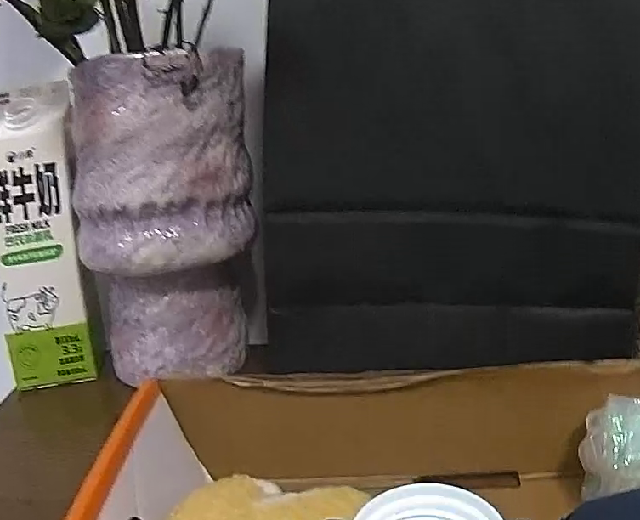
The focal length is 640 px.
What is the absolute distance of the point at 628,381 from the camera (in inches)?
11.84

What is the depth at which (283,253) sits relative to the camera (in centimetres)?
42.0

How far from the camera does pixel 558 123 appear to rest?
38.2cm

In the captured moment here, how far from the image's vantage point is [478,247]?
409 millimetres

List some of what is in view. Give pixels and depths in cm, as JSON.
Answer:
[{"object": "yellow-white plush toy", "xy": [250, 509], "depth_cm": 20.5}, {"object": "open cardboard box", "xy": [114, 458], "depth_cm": 24.3}, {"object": "milk carton", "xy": [33, 237], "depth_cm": 44.9}, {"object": "black paper bag", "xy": [458, 152], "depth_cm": 39.8}]

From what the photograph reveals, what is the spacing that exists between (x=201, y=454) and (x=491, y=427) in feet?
0.51

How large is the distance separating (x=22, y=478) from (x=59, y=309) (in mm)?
147

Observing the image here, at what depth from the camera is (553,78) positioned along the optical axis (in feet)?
1.23

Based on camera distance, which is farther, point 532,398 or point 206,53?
point 206,53

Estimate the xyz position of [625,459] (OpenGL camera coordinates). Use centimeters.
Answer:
(14.1, -9.0, -25.9)

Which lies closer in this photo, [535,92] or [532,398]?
[532,398]

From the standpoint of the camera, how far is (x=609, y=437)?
0.27 meters

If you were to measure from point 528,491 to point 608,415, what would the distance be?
0.07m

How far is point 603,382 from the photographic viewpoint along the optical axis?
30.1cm

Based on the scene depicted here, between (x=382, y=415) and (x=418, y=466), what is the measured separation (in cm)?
3.8

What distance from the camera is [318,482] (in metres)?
0.32

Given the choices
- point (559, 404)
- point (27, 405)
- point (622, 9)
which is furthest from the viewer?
point (27, 405)

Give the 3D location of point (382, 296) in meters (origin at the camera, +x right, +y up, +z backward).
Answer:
(0.042, -0.024, -0.423)
